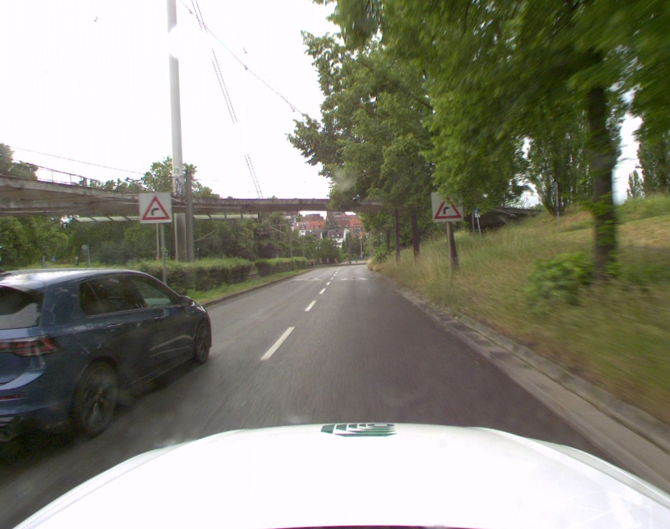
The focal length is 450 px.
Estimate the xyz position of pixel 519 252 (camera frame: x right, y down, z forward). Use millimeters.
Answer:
(6217, -385, 14799)

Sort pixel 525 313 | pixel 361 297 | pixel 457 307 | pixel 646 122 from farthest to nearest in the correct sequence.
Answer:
pixel 361 297
pixel 457 307
pixel 646 122
pixel 525 313

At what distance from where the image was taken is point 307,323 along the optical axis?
978cm

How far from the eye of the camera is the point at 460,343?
7220 millimetres

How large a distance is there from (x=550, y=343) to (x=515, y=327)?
0.92 metres

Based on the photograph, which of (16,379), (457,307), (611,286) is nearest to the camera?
(16,379)

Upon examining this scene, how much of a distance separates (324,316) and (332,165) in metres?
9.65

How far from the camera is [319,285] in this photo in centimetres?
2215

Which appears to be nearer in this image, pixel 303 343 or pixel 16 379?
pixel 16 379

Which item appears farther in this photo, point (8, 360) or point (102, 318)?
point (102, 318)

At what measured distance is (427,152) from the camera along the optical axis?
11.3 metres

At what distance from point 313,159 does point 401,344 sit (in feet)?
52.4

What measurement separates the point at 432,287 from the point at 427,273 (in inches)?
108

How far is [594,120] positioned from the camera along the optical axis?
628 cm

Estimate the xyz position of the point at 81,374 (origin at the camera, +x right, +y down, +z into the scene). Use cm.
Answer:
(-207, 89, 378)

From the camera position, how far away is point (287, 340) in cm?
794

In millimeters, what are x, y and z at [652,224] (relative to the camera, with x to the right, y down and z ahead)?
(13690, -1705, 18701)

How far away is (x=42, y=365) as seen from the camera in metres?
3.36

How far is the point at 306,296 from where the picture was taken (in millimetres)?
16981

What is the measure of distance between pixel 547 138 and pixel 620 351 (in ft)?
20.6

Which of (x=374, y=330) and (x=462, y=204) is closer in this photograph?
(x=374, y=330)

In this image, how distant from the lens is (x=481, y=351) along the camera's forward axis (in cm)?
650

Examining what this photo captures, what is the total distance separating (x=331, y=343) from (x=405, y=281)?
12.0 metres
